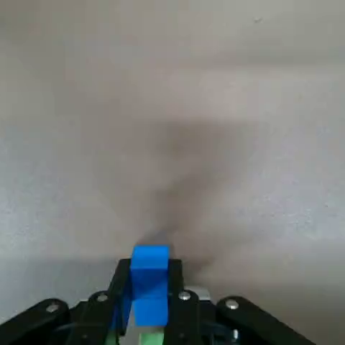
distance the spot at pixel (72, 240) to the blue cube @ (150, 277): 5.4 cm
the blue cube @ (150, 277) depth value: 13.2 cm
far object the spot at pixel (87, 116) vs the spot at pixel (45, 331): the spot at pixel (87, 116)
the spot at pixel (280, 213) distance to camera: 14.8 cm
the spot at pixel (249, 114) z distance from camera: 13.4 cm
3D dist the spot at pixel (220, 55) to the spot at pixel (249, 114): 3.0 cm
